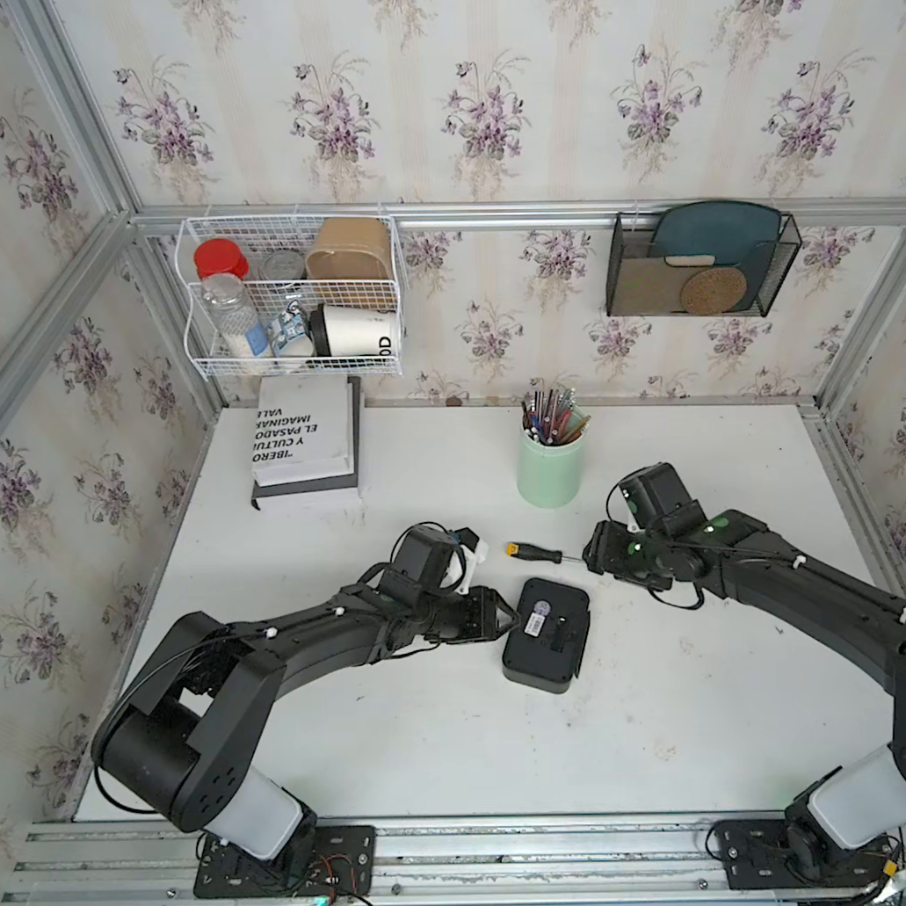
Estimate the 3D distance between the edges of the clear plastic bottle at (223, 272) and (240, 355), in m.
0.117
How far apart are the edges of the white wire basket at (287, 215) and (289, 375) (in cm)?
23.5
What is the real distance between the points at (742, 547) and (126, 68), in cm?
95.0
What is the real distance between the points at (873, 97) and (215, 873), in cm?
127.9
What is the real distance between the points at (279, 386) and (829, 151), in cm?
94.9
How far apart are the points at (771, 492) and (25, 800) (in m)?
1.124
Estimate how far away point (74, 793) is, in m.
0.830
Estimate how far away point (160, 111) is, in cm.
86.9
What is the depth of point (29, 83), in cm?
78.3
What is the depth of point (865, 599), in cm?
51.2
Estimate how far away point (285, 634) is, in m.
0.531
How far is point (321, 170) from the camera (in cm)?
94.0
